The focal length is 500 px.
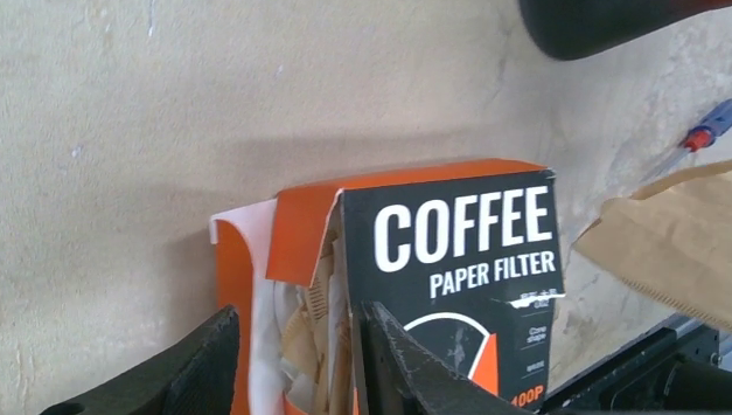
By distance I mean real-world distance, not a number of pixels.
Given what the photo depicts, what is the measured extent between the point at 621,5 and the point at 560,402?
0.896 feet

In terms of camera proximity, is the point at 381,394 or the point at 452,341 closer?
the point at 381,394

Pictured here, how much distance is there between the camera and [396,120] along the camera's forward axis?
264 millimetres

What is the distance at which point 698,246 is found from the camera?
9.12 inches

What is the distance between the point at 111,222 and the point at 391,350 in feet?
0.436

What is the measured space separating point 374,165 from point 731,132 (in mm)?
447

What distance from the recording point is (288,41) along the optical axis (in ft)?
0.733

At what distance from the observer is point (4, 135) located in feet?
0.529

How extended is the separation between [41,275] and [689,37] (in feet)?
1.671

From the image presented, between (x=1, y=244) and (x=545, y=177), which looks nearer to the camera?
(x=1, y=244)

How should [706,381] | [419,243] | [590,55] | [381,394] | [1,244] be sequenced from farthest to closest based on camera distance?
[706,381], [590,55], [419,243], [1,244], [381,394]

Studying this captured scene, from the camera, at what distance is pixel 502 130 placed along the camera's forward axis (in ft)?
1.033

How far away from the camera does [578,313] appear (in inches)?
15.20

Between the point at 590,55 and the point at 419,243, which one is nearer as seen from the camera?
the point at 419,243

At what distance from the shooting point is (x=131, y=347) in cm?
19.2

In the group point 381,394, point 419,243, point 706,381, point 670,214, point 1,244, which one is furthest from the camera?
point 706,381

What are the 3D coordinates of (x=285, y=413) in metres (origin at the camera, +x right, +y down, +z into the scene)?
(-0.038, 0.096, 0.229)

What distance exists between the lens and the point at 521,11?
31.5 centimetres

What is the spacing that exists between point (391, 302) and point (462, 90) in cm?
14.3

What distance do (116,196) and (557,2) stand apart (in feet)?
0.866

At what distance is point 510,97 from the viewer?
31.7 cm

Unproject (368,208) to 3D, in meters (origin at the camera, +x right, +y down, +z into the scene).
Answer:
(0.000, 0.001, 0.193)

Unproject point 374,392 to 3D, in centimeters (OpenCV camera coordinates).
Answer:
(0.2, 3.9, 10.6)
